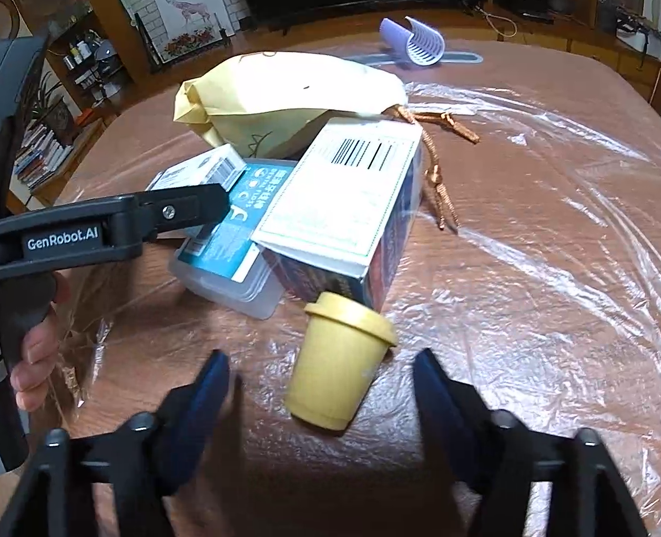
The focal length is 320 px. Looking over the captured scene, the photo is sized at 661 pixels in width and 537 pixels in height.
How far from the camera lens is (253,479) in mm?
109

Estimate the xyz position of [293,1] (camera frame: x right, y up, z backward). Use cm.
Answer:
(-17.4, 130.6, -117.2)

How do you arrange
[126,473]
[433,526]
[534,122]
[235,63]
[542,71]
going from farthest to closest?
[542,71]
[534,122]
[235,63]
[433,526]
[126,473]

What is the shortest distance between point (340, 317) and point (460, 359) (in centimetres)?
5.6

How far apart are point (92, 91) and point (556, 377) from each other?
8.233 feet

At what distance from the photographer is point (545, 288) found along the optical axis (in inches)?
4.98

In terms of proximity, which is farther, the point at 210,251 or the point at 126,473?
the point at 210,251

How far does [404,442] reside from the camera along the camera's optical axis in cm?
10.8

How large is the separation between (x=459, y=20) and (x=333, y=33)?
0.62m

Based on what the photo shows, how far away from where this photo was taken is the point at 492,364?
0.381 feet

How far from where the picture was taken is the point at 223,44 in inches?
55.02

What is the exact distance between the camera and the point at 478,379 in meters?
0.11

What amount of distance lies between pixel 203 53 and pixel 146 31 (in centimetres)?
49.4

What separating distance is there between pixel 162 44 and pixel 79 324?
2036 mm

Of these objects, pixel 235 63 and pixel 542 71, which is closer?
pixel 235 63

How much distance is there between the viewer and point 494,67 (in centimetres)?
23.7

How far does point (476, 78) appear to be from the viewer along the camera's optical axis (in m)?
0.23

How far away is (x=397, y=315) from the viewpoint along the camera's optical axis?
5.36 inches

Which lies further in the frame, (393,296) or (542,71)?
(542,71)

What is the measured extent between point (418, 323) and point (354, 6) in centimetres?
175.0

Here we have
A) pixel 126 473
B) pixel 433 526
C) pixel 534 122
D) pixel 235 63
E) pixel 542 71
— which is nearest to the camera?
pixel 126 473

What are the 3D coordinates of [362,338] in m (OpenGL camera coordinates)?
(0.010, -0.023, -0.104)

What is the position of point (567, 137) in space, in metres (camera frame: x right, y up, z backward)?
(0.173, 0.097, -0.174)
